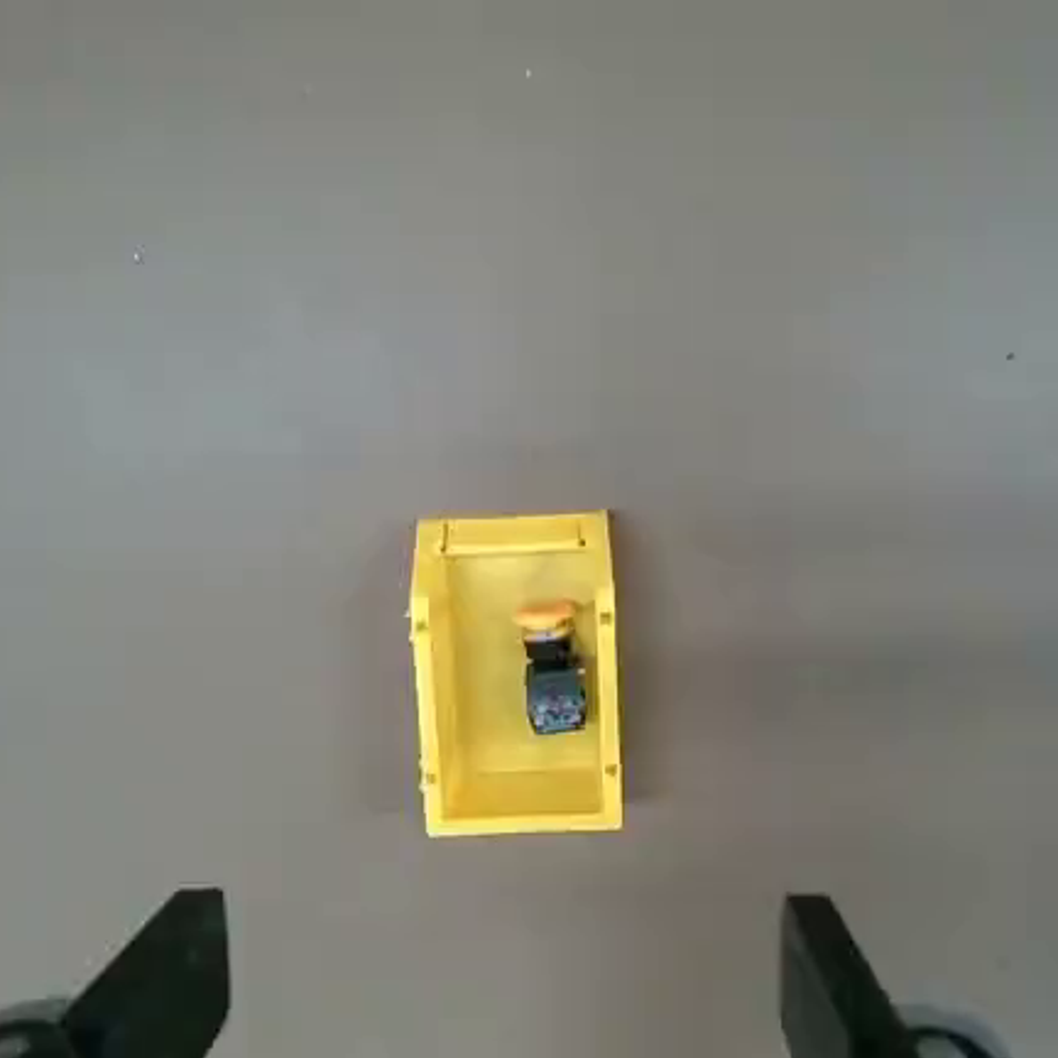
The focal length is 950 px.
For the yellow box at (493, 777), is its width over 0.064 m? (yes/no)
Yes
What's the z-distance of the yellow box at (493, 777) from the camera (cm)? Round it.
That's 61 cm.
